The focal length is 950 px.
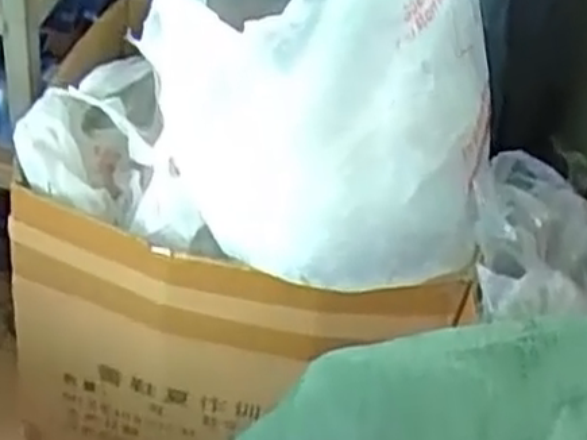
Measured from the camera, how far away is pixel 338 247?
3.565 ft

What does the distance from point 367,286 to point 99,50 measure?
52.5 cm

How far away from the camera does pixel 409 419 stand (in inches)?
25.28

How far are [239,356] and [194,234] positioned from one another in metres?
0.204

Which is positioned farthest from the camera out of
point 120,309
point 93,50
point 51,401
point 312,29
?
point 51,401

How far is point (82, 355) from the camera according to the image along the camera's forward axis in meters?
1.349

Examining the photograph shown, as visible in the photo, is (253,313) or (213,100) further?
(253,313)

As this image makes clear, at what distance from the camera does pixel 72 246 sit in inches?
45.00

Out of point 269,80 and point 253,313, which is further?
point 253,313

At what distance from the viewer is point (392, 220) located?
108.9 cm

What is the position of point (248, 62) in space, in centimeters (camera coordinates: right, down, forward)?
(-4.6, -16.3, 98.4)

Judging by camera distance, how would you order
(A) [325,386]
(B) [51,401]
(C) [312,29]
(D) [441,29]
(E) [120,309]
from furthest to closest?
(B) [51,401]
(E) [120,309]
(D) [441,29]
(C) [312,29]
(A) [325,386]

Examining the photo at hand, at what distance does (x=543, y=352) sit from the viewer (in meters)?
0.589

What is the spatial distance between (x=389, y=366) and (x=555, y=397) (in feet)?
0.493

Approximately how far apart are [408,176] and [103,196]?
36.5cm

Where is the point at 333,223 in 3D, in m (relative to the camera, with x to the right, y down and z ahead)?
(0.046, 0.004, 1.076)

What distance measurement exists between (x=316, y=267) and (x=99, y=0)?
2.099 feet

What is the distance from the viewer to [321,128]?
100.5 cm

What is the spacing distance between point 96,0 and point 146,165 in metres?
0.405

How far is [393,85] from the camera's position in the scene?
1.015 m

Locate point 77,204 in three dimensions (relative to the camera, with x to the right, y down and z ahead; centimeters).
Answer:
(-25.3, -1.8, 111.6)

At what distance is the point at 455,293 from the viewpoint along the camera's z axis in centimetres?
117.4

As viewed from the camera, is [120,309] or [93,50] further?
[93,50]
